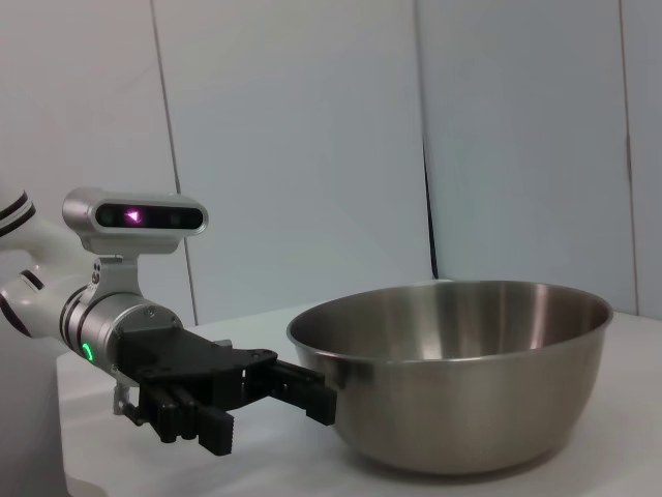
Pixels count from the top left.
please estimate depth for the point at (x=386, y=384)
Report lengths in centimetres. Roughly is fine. 37 cm
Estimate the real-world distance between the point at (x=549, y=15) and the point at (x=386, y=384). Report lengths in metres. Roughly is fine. 0.60 m
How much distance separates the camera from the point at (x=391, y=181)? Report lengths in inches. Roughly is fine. 40 in
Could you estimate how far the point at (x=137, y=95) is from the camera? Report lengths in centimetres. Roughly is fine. 85 cm
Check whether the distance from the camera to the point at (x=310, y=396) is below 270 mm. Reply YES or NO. NO
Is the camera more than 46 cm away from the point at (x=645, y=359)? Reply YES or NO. YES
